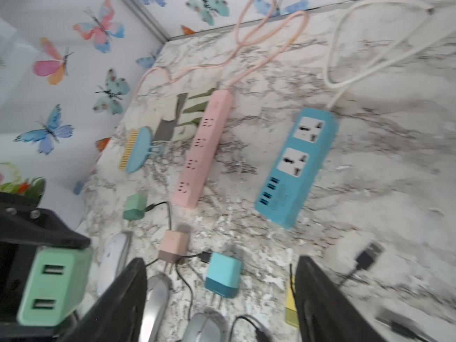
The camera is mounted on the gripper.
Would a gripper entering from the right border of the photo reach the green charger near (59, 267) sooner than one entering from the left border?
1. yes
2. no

2

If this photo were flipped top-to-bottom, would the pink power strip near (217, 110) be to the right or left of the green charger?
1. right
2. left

1

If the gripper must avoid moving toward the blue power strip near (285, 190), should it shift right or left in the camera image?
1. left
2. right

1

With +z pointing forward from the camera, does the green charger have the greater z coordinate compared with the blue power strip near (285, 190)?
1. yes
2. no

2

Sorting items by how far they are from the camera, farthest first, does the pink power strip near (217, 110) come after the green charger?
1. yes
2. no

2

